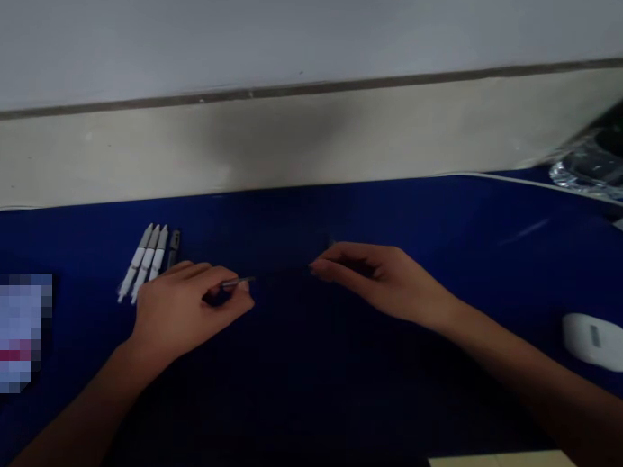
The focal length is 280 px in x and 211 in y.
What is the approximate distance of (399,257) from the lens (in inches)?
11.06

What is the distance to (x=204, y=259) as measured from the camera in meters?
0.339

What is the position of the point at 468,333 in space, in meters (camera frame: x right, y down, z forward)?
(0.121, 0.106, 0.272)

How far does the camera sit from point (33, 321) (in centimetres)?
29.1

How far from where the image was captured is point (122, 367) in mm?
210

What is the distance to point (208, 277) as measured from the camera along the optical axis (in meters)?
0.247

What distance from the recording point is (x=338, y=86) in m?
0.308

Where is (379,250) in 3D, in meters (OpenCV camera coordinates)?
(0.058, 0.020, 0.281)

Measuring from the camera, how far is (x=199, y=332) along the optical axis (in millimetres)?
232

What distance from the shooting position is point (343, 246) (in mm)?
290

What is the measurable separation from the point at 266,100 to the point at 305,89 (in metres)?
0.044

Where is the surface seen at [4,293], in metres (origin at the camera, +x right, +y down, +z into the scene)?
(-0.368, 0.100, 0.270)

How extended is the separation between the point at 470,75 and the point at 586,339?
36.6 cm

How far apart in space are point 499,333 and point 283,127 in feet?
1.087

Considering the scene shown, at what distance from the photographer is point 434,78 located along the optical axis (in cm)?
33.2

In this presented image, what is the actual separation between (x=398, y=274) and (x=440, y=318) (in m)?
0.055

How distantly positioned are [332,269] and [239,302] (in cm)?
9.3

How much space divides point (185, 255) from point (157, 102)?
0.241m
